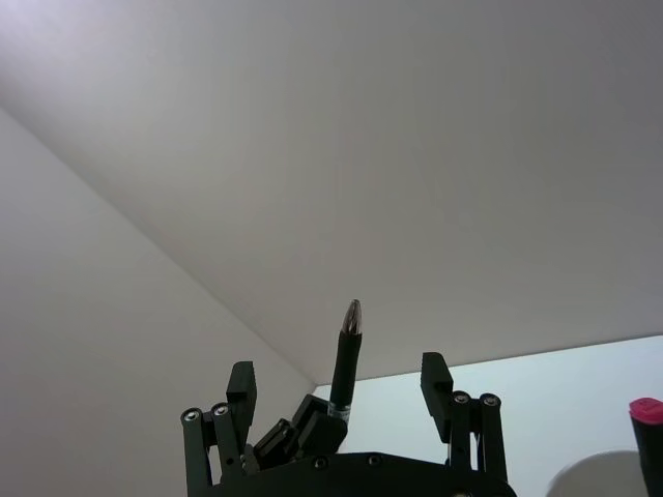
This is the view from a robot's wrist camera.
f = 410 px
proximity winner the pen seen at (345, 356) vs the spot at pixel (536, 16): pen seen at (345, 356)
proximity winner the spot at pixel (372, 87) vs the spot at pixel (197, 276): spot at pixel (372, 87)
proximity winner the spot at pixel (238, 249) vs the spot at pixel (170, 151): spot at pixel (170, 151)
